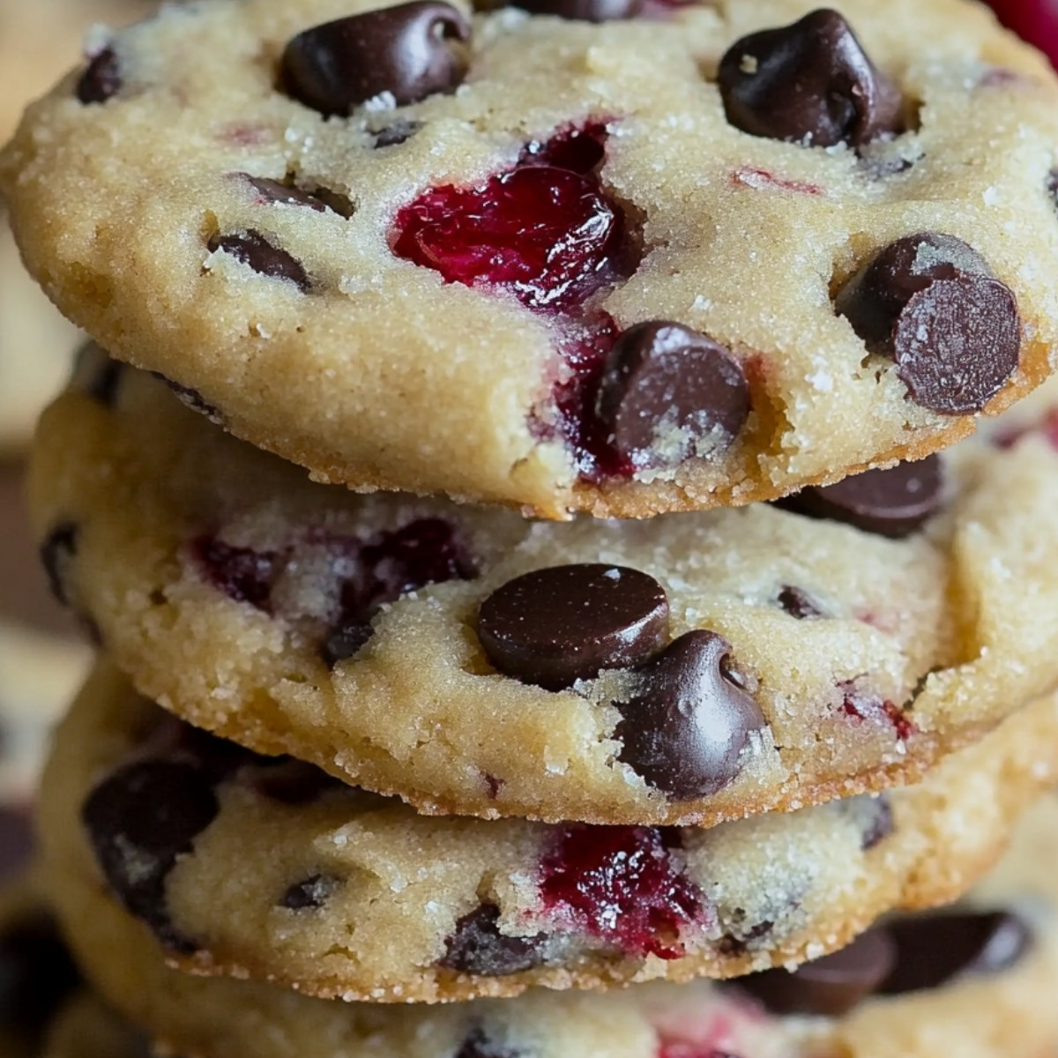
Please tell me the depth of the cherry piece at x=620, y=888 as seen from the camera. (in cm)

14.2

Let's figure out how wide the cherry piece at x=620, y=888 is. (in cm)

1.0

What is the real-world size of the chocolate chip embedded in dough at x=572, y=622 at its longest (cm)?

1.1

